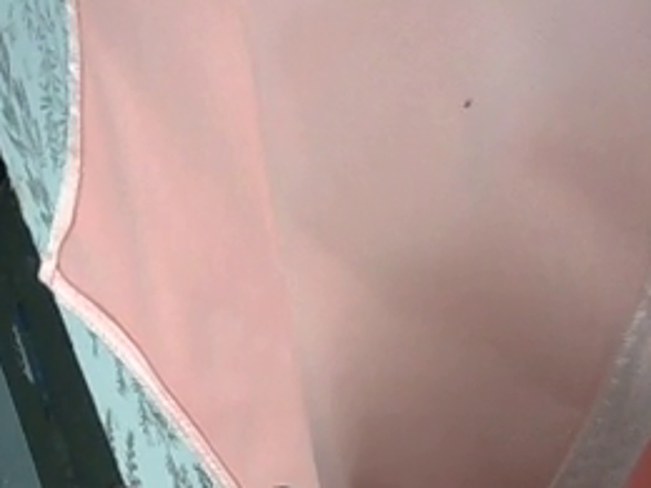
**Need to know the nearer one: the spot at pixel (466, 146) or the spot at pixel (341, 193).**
The spot at pixel (466, 146)

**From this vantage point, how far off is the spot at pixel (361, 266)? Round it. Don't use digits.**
Seven inches

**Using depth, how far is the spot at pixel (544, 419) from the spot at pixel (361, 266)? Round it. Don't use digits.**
Two inches

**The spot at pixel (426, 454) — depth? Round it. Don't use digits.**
Seven inches

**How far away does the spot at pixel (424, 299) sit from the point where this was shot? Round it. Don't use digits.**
Seven inches

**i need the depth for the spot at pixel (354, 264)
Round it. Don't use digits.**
Seven inches

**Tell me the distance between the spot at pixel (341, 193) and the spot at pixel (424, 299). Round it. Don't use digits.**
One inch

